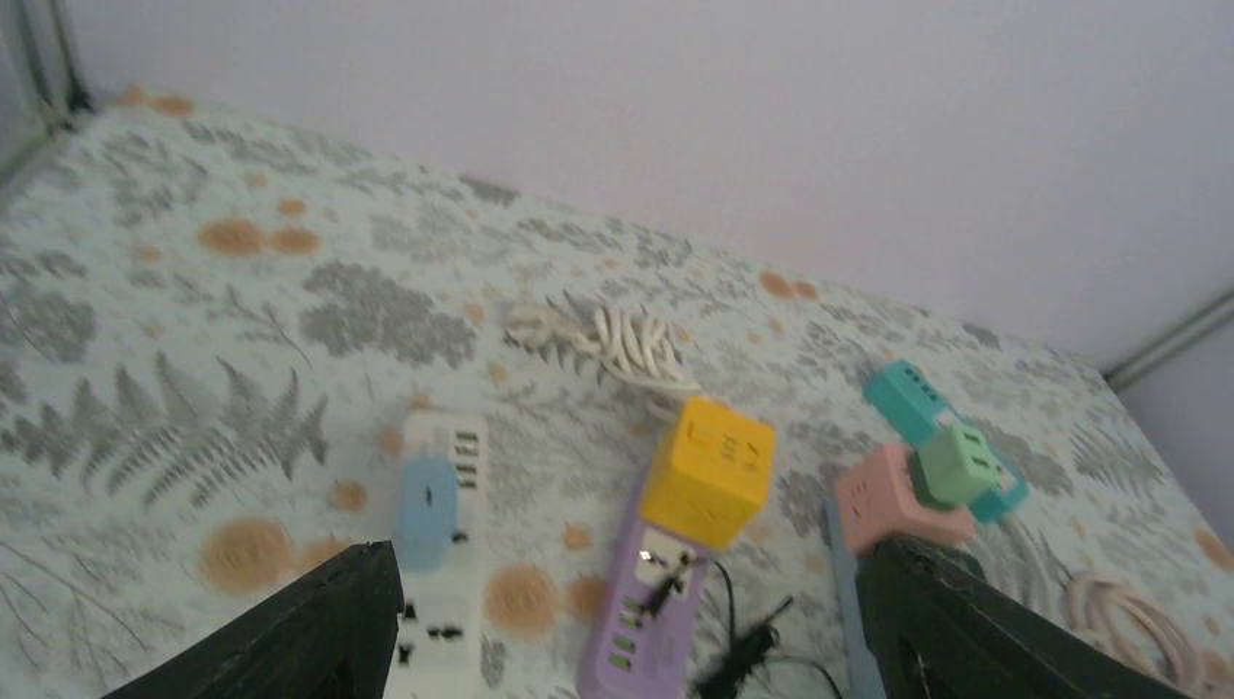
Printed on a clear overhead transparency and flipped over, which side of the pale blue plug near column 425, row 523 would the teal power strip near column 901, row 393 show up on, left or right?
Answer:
Left
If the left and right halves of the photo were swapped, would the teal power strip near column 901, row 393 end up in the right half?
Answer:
No
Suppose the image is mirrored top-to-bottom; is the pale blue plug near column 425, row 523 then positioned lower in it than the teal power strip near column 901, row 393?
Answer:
No
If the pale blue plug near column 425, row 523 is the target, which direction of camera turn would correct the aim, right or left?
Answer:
Left
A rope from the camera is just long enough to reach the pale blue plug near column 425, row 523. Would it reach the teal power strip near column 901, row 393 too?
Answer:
No
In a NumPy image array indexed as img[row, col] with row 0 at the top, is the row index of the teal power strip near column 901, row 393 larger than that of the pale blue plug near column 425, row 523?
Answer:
No
